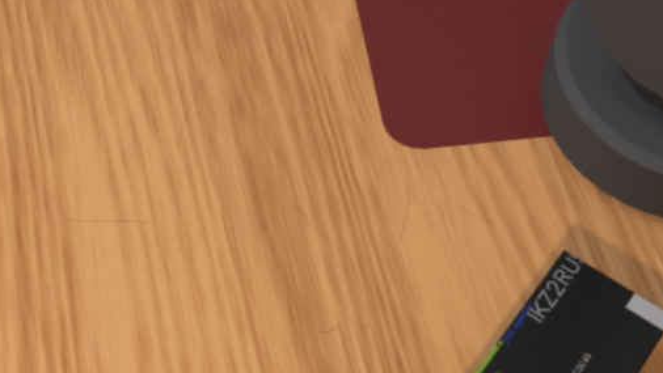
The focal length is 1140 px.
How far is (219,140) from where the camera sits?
47.8cm

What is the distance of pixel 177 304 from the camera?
0.437 meters

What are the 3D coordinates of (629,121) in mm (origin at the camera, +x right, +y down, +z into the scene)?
(114, -25, 450)

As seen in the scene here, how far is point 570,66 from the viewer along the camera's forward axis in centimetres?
46.3

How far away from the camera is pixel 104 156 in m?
0.471

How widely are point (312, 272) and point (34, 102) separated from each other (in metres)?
0.143

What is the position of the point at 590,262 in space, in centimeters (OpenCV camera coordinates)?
(10.0, 2.9, 45.7)

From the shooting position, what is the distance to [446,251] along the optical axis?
0.456 m

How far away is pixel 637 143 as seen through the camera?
0.445m

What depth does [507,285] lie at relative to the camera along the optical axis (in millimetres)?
450

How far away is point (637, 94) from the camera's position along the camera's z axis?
45.7cm

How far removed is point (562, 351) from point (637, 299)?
3.5 cm

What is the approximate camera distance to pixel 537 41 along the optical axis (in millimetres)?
515

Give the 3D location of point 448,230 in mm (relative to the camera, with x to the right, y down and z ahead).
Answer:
(46, 18, 461)
